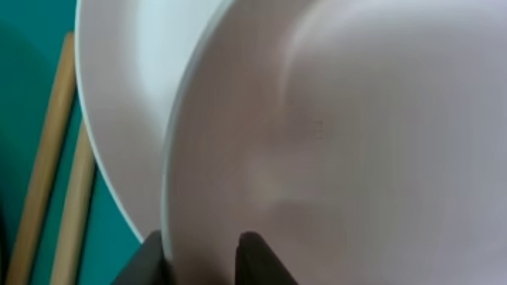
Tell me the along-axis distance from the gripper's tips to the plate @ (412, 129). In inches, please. Approximately 1.2 in.
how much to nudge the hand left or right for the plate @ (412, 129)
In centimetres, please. Roughly 5.4 cm to the right for the plate @ (412, 129).
